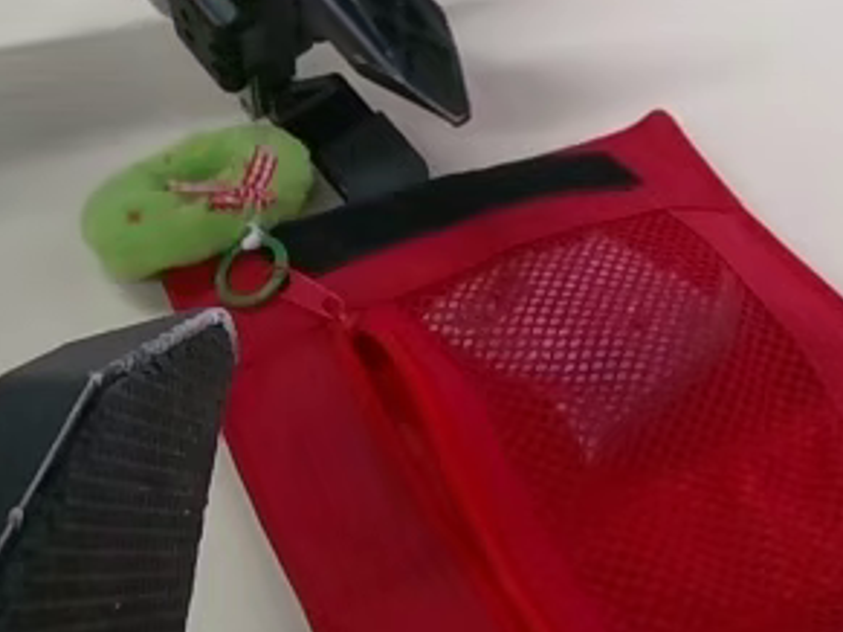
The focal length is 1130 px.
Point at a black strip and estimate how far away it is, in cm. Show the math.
Location: (323, 242)
Edges: (287, 251), (614, 161)
Size in the image = √((614 - 287)² + (251 - 161)²) = 339 px
Real size ≈ 10.8 cm
Depth = focal length · real size / size in the image = 1130 · 10.8 / 339 = 36.0 cm
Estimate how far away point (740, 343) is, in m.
0.306
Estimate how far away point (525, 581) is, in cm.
24.6
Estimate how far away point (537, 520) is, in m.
0.261
